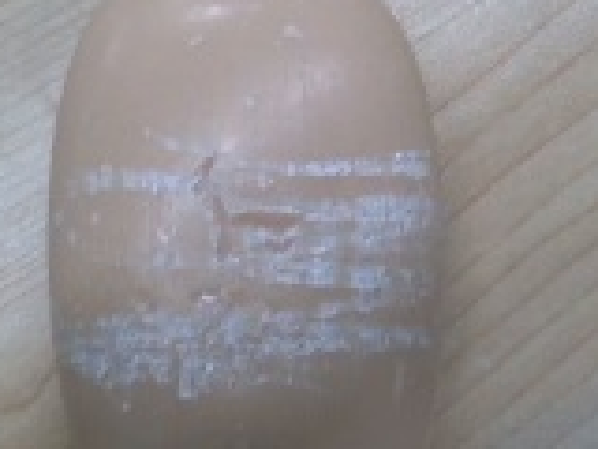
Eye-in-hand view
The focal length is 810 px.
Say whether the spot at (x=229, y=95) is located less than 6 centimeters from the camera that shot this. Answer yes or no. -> no
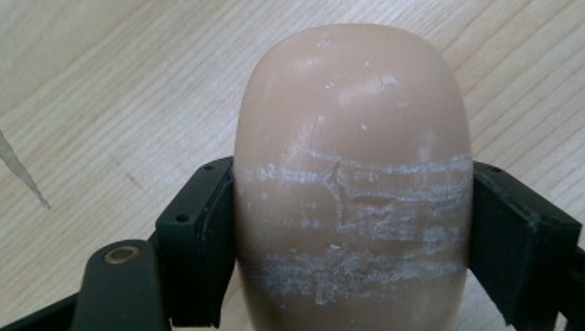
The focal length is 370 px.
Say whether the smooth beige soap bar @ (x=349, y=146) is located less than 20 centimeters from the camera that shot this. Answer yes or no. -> yes
